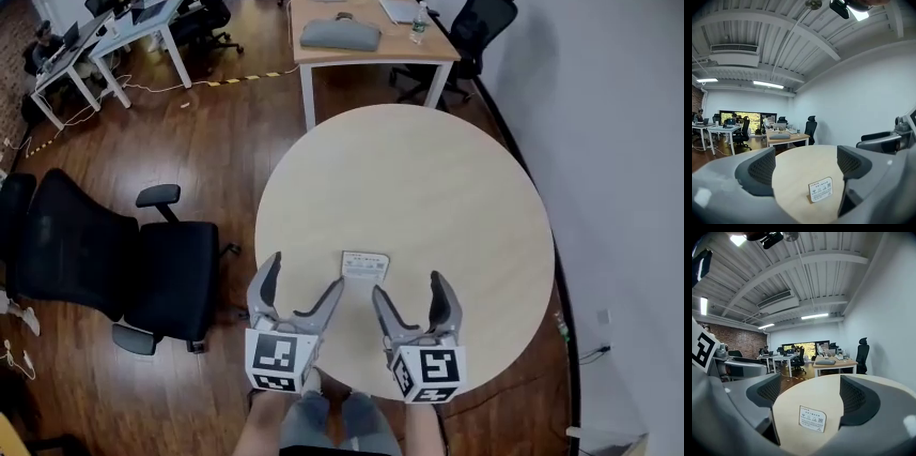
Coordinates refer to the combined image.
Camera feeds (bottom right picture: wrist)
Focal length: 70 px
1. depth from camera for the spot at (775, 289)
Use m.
1.681 meters
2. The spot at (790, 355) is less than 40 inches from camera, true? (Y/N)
N
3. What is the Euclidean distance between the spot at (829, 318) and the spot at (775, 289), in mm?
2768 millimeters
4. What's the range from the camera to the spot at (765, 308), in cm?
215.4 centimeters
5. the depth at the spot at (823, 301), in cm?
212.9 centimeters
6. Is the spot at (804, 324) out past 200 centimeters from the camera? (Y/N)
Y
